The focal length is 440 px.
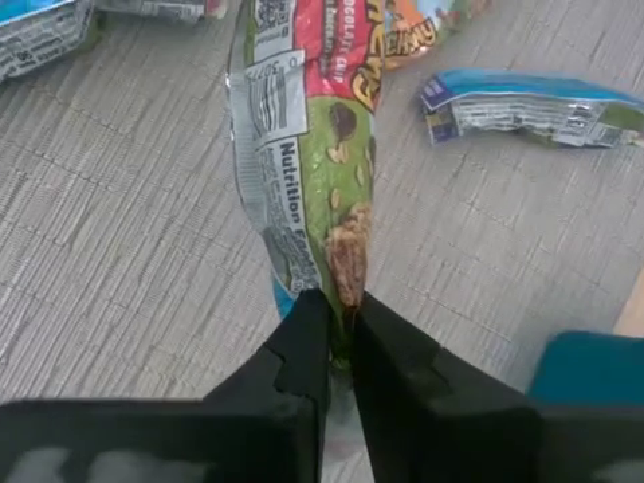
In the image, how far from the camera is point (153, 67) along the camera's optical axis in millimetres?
182

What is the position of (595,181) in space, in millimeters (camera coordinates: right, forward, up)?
(156, 262, 34)

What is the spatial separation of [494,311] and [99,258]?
20.2 cm

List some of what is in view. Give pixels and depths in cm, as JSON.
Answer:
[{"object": "red-orange granola bar", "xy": [309, 149], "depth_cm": 8.9}]

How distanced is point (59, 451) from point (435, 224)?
213mm

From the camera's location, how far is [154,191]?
0.18 m

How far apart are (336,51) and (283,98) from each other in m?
0.01

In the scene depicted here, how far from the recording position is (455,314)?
0.776 ft

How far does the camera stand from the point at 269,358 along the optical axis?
0.07m

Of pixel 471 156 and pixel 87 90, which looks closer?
pixel 87 90

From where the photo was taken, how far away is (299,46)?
9.1 centimetres

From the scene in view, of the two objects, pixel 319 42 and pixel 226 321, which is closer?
pixel 319 42

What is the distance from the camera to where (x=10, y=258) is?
0.17m

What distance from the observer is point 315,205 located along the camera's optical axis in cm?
8.9

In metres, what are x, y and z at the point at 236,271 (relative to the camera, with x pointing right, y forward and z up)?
(-0.040, 0.199, -0.014)

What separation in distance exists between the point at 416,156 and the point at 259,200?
14.2 centimetres

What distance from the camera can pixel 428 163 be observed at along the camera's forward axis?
228 mm
